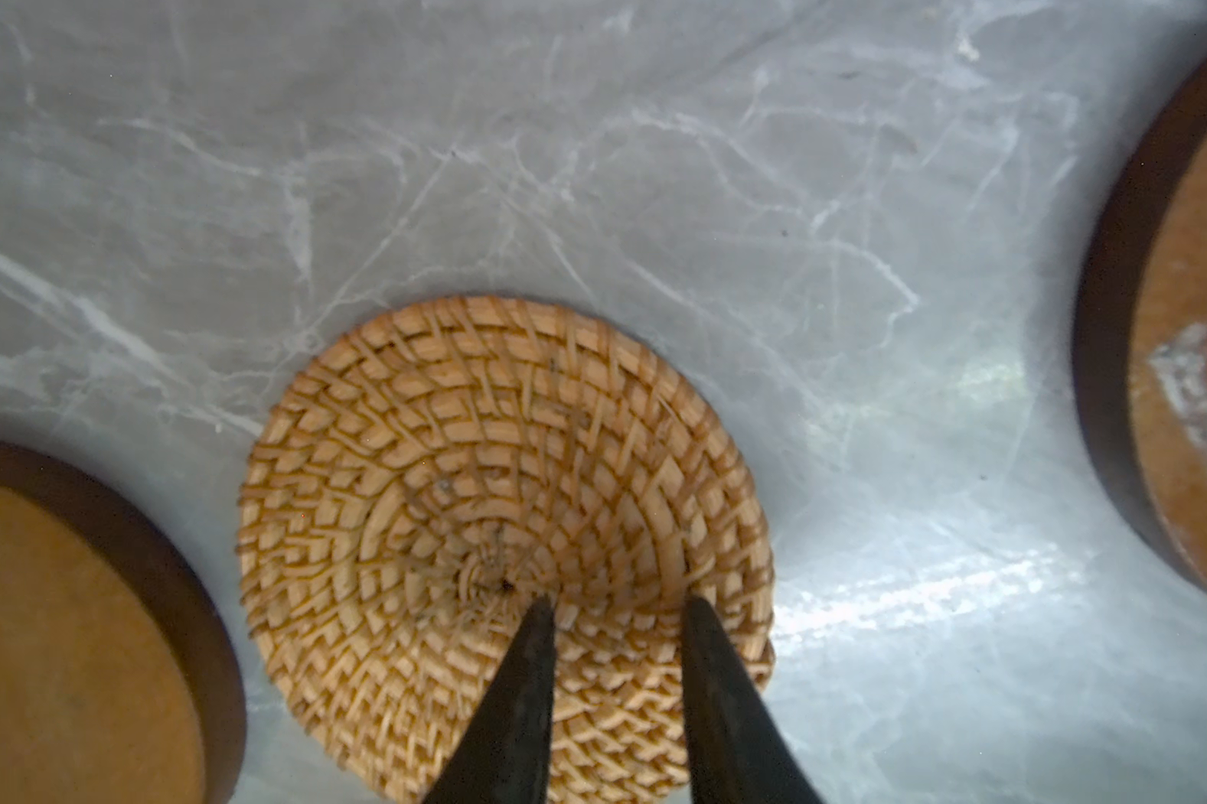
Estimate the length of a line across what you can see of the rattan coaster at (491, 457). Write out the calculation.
True size ≈ 10.4 cm
Opposite edges: (239, 550), (769, 550)
Size in the image = 769 − 239 = 530 px
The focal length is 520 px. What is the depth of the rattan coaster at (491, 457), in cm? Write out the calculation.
Depth = focal length × true size ÷ size in the image = 520 × 10.4 ÷ 530 = 10.2 cm
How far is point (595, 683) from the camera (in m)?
0.101
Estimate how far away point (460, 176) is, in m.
0.092
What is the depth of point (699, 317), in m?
0.092
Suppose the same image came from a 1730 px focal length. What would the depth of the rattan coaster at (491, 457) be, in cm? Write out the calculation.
Depth = focal length × true size ÷ size in the image = 1730 × 10.4 ÷ 530 = 33.9 cm
